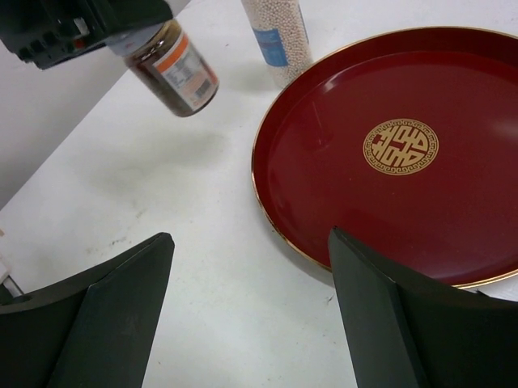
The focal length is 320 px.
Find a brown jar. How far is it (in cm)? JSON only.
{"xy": [159, 52], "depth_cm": 26.9}
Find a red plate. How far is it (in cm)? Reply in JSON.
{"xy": [389, 145], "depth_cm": 32.2}
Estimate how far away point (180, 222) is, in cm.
37.3
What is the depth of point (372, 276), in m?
0.09
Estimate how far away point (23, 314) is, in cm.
5.7
